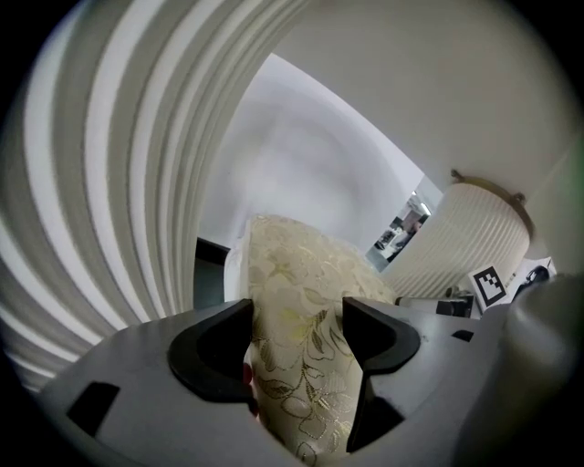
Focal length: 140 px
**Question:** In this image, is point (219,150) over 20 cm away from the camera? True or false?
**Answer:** True.

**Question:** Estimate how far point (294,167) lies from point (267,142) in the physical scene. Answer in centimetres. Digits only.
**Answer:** 11.1

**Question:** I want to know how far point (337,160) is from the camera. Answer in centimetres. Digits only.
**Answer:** 42.7

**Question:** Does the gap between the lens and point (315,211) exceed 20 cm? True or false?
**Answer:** True.

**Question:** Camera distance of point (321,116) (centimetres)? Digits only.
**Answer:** 34.4

